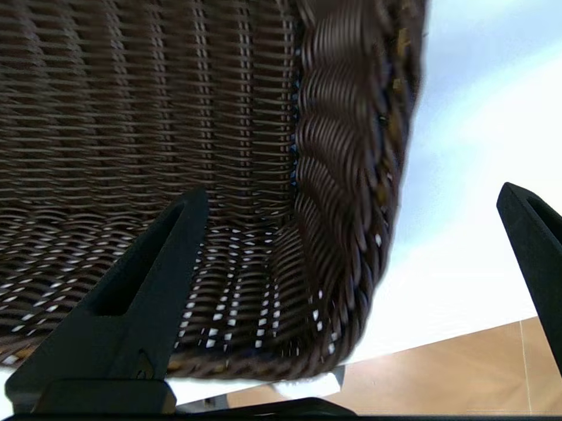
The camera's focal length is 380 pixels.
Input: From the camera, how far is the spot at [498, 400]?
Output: The spot at [498, 400] sits about 114.6 centimetres away.
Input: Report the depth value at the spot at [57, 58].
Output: Maybe 21.2 centimetres.
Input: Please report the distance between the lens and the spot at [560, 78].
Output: Estimated at 20.0 centimetres.
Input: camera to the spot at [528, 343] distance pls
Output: It's about 107.3 centimetres away.
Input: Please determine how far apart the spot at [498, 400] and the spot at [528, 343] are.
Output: Just about 22.7 centimetres.
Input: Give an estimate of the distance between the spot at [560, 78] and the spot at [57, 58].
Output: About 27.7 centimetres apart.
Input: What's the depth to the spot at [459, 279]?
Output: 25.7 centimetres or so.
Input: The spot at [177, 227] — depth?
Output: Roughly 10.3 centimetres from the viewpoint.
